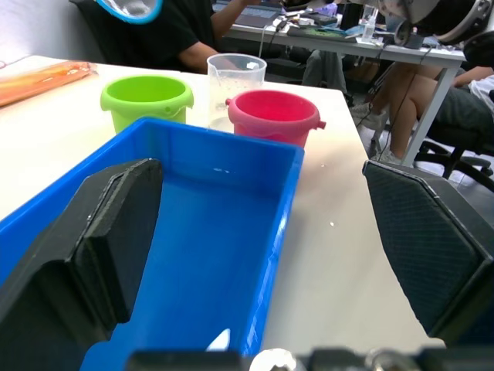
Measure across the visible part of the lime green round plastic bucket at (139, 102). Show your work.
Real span ≈ 11.6 cm
Opposite edges: (101, 108), (192, 94)
Span in the image = √((192 - 101)² + (108 - 94)²) = 92 px
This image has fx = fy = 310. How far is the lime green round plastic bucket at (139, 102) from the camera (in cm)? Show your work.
Distance from the camera = focal length × real span / span in the image = 310 × 11.6 / 92 = 39.1 cm
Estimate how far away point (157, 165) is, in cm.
9.4
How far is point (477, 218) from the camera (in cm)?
6.2
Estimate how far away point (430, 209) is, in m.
0.068
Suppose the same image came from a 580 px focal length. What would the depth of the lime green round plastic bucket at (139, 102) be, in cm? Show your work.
Distance from the camera = focal length × real span / span in the image = 580 × 11.6 / 92 = 73.1 cm
